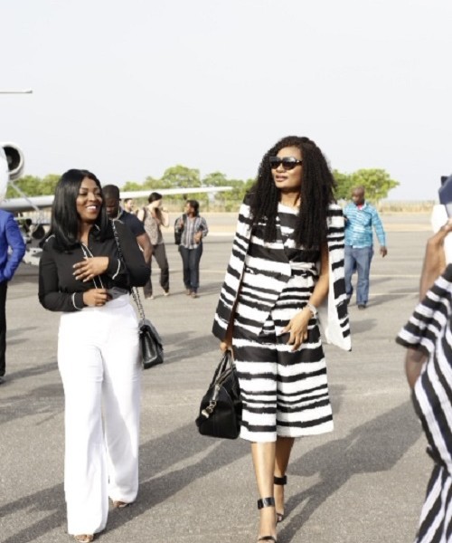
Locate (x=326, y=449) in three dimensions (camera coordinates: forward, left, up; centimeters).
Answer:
(615, -66, -116)

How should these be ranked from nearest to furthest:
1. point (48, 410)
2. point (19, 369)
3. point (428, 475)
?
point (428, 475)
point (48, 410)
point (19, 369)

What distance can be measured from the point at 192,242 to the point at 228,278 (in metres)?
11.6

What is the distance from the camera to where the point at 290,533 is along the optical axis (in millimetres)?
4625

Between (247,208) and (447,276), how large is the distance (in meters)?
2.60

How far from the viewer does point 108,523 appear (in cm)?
479

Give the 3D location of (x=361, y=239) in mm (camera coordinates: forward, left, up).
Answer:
(13891, -1997, 474)

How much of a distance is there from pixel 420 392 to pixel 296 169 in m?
2.56

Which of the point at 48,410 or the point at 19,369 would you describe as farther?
the point at 19,369

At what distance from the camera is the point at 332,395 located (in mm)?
7758

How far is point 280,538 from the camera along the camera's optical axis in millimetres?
4551

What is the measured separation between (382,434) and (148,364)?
7.51 ft

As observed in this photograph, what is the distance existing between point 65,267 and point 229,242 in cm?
3085

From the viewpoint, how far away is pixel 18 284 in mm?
19297

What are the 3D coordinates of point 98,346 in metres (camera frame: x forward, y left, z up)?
(4.74, 0.65, -0.38)

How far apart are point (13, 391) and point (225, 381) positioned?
13.1 feet

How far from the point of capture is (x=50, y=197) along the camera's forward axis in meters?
30.8

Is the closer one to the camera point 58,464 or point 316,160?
point 316,160

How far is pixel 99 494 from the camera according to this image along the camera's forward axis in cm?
457

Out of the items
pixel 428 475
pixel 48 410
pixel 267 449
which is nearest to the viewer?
pixel 267 449

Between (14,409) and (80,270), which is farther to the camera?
(14,409)

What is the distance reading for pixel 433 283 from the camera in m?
2.12

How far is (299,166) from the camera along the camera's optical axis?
4.53 m
